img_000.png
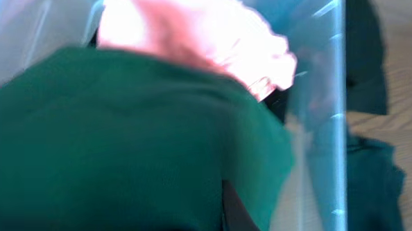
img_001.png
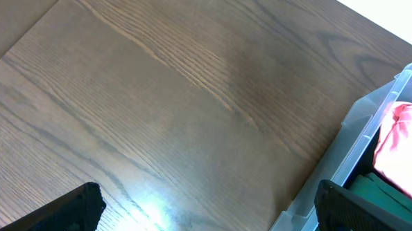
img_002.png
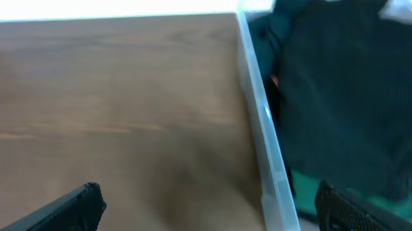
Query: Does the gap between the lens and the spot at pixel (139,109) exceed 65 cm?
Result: No
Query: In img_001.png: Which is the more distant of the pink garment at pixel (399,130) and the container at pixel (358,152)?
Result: pink garment
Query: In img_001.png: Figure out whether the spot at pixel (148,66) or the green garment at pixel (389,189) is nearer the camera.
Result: green garment at pixel (389,189)
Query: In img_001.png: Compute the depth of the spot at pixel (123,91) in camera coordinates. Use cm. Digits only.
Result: 45.4
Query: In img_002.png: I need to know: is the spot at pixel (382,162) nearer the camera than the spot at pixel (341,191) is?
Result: No
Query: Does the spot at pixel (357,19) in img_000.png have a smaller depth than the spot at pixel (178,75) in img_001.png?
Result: Yes
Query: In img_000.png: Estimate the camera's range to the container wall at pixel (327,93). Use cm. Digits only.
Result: 21.0
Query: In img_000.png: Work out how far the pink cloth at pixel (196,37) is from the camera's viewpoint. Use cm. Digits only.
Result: 21.2
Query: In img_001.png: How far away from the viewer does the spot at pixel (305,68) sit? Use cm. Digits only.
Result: 47.0
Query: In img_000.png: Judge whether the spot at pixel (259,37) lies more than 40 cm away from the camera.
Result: No
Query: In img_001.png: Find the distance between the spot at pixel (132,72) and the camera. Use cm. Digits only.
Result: 46.2
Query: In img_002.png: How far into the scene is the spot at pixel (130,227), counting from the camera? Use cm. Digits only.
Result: 28.6
